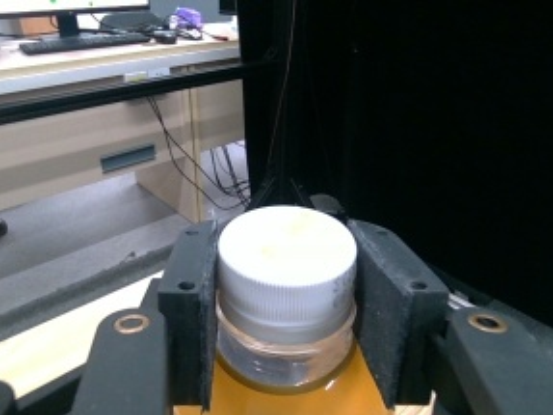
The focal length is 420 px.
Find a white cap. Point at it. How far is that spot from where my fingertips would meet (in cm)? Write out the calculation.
Where the fingertips would meet: at (275, 259), depth ≈ 11.4 cm
White cap: at (299, 294), depth ≈ 7.4 cm
Ahead = object depth - fingertip depth = 7.4 - 11.4 = -4.0 cm
Right of the fingertips ≈ 0.1 cm
Down from the fingertips ≈ 0.4 cm
Distance = √(ahead² + right² + down²) = √((-4.0)² + 0.1² + 0.4²) = 4.0 cm
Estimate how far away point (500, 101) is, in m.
1.11
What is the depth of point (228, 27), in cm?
177.2
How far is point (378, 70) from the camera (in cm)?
135.3
